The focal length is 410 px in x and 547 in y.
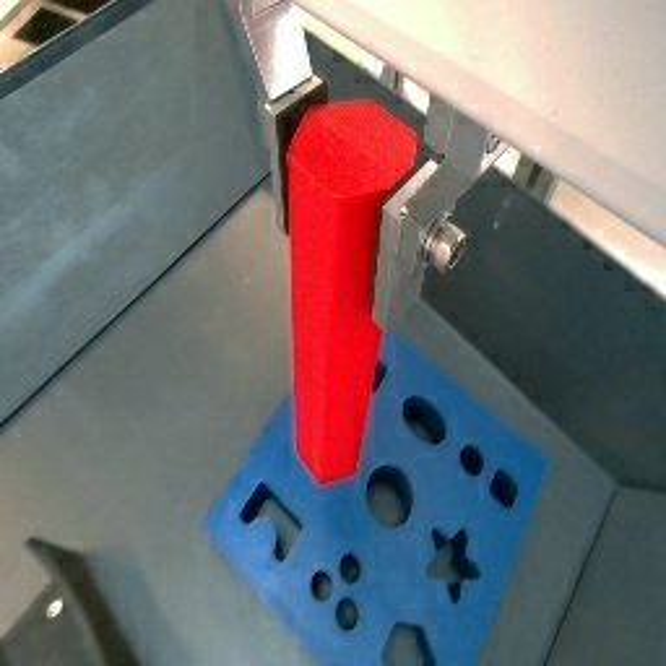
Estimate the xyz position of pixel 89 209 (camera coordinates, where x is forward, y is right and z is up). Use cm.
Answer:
(47.0, -27.5, 10.8)

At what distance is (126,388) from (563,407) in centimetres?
48.0

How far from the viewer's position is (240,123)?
1.819ft

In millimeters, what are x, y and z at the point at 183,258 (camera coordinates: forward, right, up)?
(528, -185, 72)

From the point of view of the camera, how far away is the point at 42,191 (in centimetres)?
44.7

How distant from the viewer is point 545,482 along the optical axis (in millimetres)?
419

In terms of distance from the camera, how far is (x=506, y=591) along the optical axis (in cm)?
38.1

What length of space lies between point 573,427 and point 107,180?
565mm

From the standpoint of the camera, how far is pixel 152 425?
0.444 m

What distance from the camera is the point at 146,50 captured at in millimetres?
492

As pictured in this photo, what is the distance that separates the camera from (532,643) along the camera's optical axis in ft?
1.197

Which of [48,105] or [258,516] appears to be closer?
[258,516]

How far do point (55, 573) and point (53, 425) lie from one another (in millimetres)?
153

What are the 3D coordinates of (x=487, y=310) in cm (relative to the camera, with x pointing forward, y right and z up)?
(44.8, 17.9, 1.8)

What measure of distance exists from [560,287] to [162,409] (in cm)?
42.0

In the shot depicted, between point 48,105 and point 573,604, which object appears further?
point 48,105

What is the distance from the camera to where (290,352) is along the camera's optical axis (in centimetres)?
47.6

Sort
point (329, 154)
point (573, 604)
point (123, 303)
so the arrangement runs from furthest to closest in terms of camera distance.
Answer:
point (123, 303)
point (573, 604)
point (329, 154)

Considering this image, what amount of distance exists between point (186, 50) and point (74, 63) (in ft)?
0.421

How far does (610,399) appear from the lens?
388 mm

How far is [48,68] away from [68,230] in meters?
0.134

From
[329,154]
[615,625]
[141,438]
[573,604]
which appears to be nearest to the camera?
[329,154]

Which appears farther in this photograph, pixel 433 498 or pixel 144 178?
pixel 144 178
